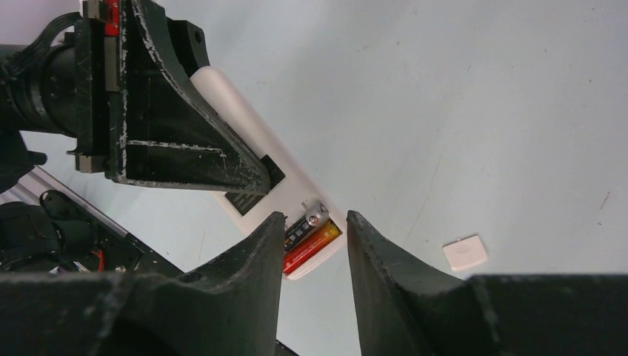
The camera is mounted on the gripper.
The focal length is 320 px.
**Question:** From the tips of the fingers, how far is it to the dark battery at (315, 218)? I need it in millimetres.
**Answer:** 33 mm

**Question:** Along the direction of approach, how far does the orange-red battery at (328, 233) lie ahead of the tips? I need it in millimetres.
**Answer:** 11 mm

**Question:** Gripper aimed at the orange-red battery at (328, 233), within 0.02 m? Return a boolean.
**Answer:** False

